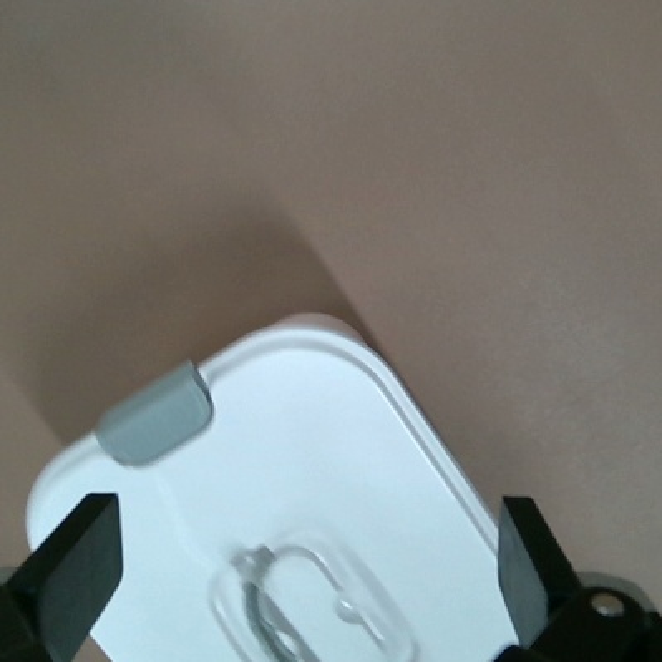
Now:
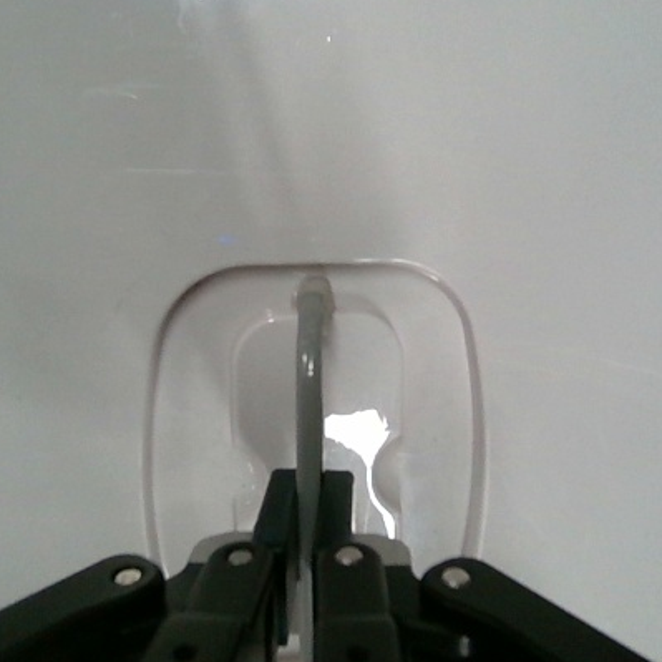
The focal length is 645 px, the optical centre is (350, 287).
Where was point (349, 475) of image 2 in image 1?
moved
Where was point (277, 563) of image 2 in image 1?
on the gripper
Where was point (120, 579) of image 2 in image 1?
on the gripper
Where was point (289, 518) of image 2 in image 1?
on the gripper
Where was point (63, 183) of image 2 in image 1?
out of view
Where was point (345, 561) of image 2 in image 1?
on the gripper
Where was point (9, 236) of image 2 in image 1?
out of view
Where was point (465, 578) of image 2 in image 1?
on the gripper
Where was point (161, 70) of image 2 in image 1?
out of view
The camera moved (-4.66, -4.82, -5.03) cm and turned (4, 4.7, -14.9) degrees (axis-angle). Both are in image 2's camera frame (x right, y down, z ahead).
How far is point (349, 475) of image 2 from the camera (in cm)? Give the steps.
In image 1: it moved, so can't triangulate
Depth ≈ 15.9 cm
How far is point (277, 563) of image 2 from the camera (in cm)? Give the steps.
In image 1: it moves with the camera, so can't triangulate
Depth ≈ 12.3 cm
